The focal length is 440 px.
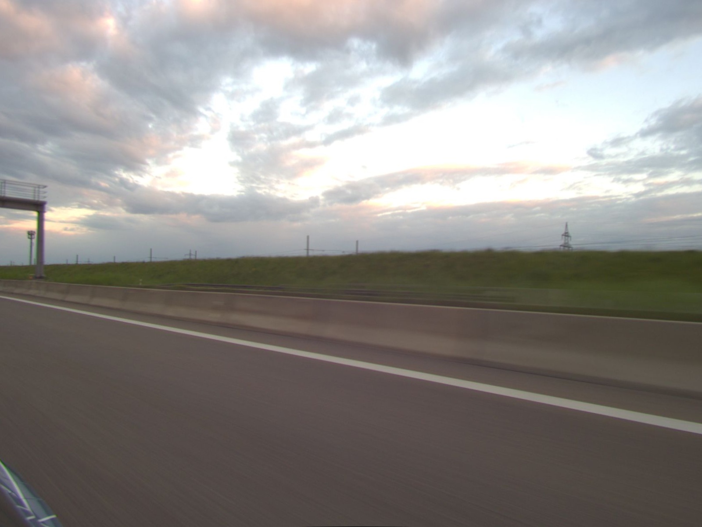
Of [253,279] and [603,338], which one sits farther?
[253,279]

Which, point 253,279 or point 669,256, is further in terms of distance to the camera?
point 253,279

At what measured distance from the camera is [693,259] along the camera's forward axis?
24.1 meters

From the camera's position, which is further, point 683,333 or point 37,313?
point 37,313

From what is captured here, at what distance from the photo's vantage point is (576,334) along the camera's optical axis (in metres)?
5.84

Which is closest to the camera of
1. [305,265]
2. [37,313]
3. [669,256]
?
[37,313]

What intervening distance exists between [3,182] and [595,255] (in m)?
37.0

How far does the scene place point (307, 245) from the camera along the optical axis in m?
74.6

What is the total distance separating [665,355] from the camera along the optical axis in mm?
5153

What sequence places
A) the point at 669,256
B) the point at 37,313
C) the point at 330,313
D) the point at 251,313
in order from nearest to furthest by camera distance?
the point at 330,313, the point at 251,313, the point at 37,313, the point at 669,256

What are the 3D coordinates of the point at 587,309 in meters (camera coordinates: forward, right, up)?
(6.91, 3.77, -0.71)

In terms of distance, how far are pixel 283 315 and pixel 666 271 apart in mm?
23710

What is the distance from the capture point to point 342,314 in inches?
346

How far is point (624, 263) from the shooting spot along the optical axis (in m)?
26.0

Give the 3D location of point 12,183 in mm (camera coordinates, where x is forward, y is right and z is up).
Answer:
(27129, -20681, 4739)

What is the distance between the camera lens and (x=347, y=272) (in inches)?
1614

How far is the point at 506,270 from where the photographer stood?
100 feet

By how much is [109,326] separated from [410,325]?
8.64m

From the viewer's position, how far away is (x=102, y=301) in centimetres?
1764

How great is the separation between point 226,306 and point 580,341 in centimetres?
863

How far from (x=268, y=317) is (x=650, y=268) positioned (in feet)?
78.8

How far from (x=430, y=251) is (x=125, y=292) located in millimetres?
27461

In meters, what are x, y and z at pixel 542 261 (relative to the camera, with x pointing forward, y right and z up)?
(29.75, 13.14, 0.10)
